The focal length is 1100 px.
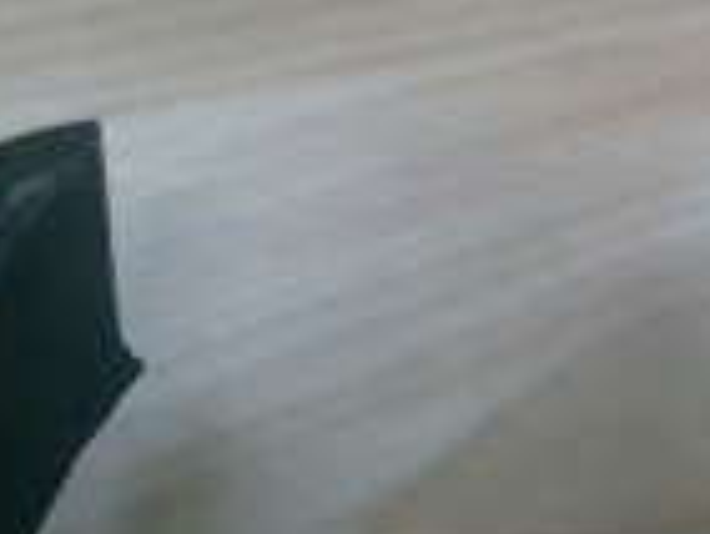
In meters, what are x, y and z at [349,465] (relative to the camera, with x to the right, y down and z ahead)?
(0.000, 0.020, 0.114)

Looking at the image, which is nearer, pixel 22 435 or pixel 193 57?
pixel 22 435

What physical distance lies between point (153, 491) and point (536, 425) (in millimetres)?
39

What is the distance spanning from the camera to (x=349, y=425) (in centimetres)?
11.5

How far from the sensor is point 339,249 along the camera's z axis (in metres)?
0.124

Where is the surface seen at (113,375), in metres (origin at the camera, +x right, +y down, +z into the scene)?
(-0.024, 0.010, 0.112)

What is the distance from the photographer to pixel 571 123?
130 millimetres

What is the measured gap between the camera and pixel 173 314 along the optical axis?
12.1 centimetres

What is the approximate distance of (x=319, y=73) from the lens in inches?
5.27

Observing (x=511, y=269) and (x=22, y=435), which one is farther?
(x=511, y=269)

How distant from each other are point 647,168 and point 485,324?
0.028 meters

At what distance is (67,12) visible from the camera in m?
0.138

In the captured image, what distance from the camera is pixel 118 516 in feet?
0.368

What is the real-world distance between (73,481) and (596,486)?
5.2 cm

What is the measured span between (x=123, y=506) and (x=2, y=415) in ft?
0.120

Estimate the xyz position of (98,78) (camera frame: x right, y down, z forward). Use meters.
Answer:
(-0.031, -0.023, 0.134)

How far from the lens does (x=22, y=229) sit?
0.265ft

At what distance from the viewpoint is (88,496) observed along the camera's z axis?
11.3 cm

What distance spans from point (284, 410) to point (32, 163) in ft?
0.136

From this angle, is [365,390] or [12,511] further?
[365,390]

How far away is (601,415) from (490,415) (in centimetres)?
1.2
